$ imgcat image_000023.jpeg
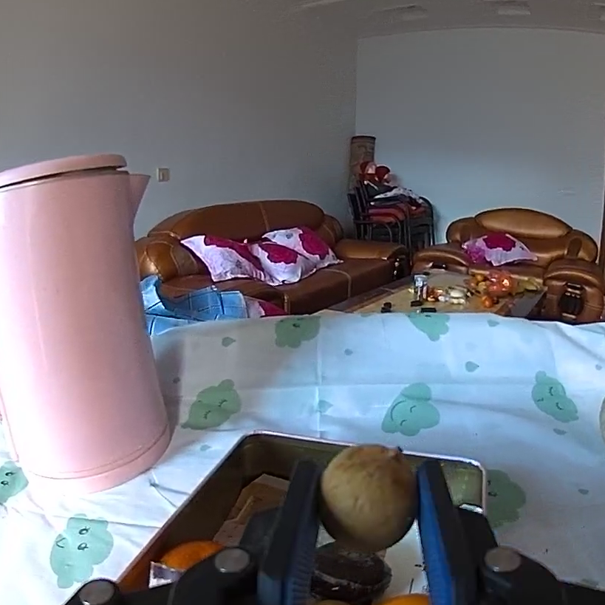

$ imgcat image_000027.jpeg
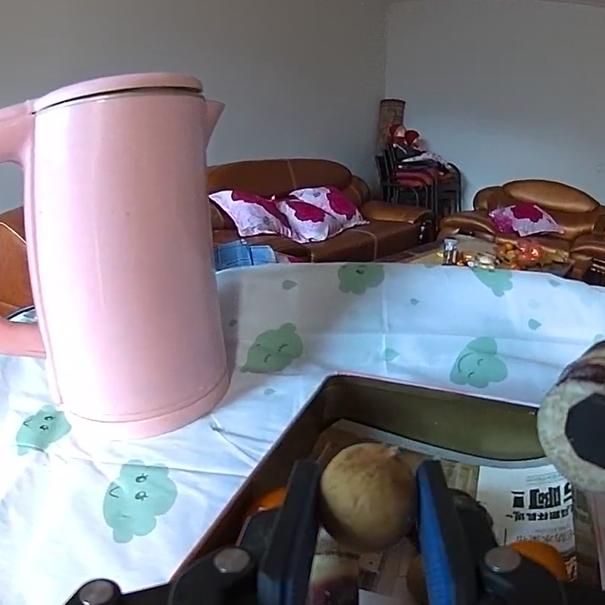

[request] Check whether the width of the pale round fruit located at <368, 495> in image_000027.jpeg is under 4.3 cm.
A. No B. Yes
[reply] B.
